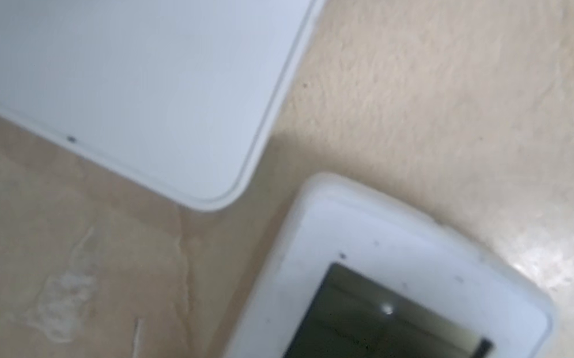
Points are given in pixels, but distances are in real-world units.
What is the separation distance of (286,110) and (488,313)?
2.13 inches

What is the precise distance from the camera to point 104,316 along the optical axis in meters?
0.090

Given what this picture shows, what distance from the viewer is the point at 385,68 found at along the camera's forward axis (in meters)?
0.079

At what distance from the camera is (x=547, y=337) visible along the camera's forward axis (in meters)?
0.070

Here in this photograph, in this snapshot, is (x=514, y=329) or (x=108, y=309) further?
(x=108, y=309)

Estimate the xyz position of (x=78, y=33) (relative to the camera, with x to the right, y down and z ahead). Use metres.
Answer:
(-0.034, -0.022, 0.066)

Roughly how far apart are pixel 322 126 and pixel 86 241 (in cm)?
5.7

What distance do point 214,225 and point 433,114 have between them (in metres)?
0.052

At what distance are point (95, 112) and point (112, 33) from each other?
13 mm

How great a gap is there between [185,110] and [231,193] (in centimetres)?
1.6

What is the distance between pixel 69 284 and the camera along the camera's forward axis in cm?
8.9

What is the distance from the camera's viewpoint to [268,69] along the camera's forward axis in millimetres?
67

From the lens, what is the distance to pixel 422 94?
80 mm

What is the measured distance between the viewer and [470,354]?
71 mm

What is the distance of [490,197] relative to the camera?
8.2 centimetres

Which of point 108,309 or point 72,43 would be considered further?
point 108,309

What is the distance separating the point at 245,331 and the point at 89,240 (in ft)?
0.136

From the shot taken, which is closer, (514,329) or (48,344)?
(514,329)

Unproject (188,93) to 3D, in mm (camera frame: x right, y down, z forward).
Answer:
(-17, -13, 68)

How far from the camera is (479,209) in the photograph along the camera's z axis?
0.083m

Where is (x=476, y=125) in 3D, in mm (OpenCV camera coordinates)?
(40, -10, 80)
